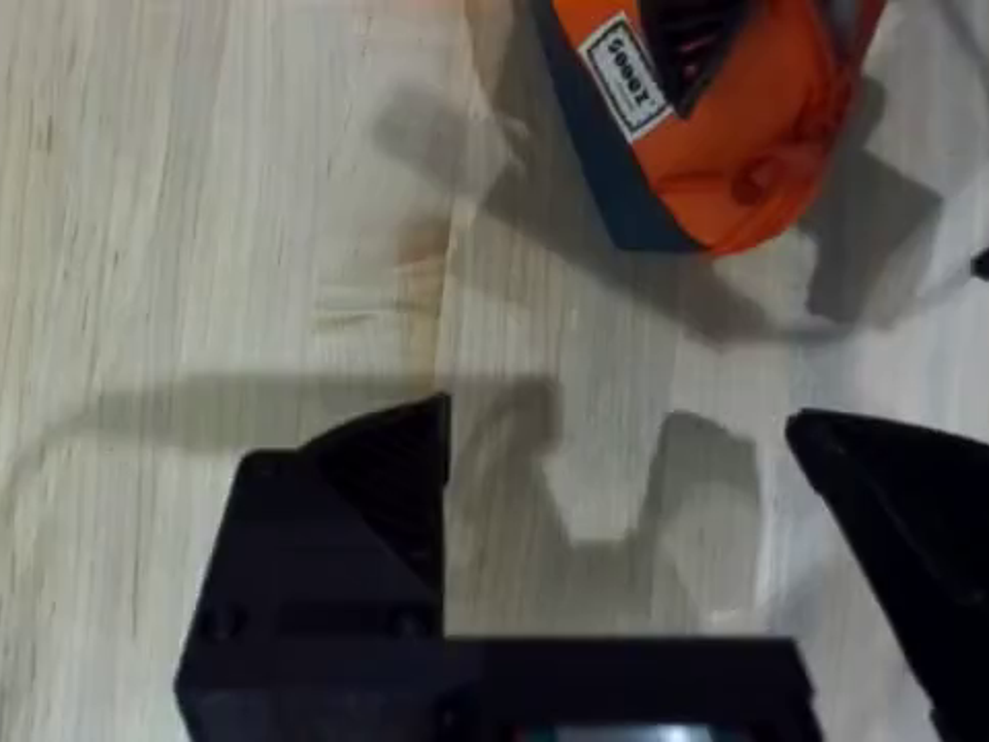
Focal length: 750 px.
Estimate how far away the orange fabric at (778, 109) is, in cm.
22.5
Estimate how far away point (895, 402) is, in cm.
29.7
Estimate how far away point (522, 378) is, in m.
0.281
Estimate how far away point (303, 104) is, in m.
0.279
